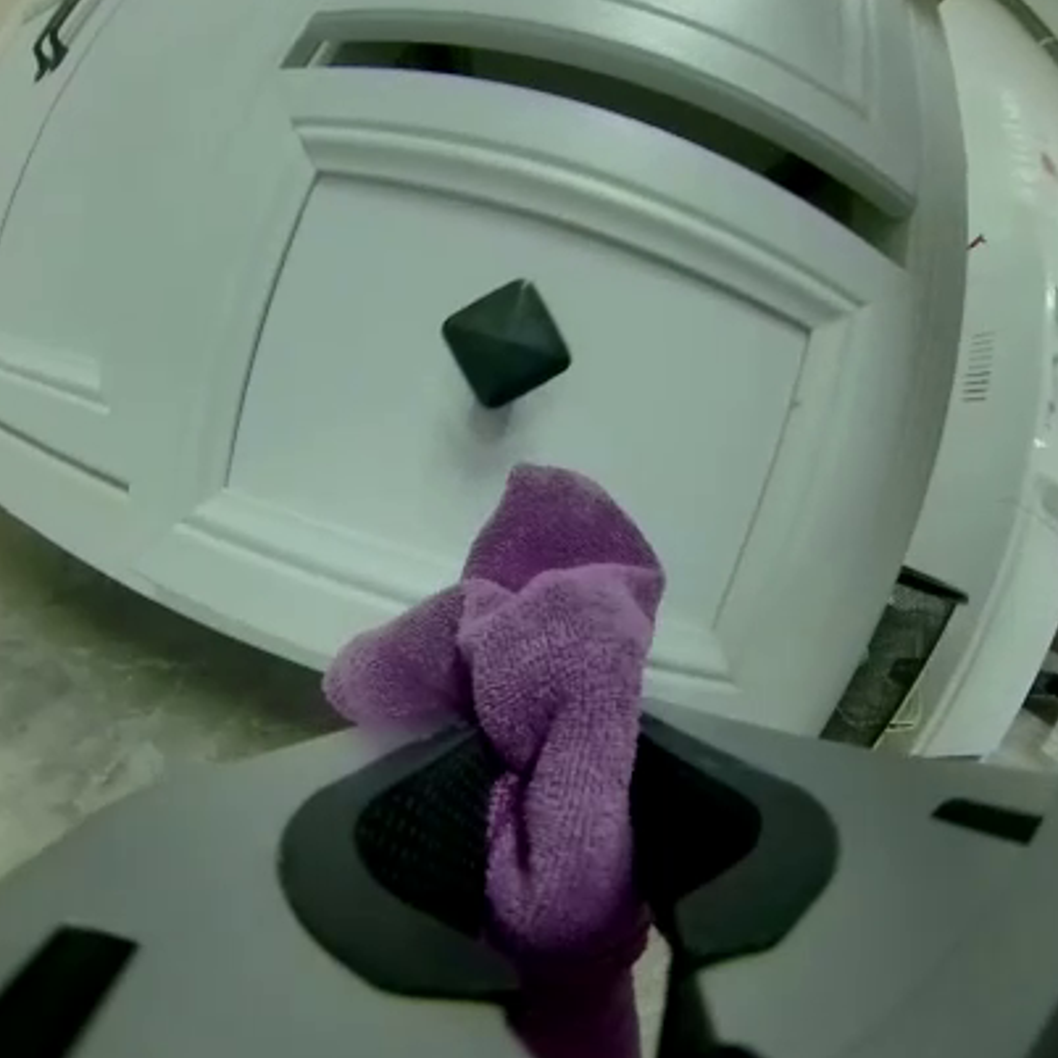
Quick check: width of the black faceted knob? 3.0 centimeters
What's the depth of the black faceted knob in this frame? 10.8 centimeters
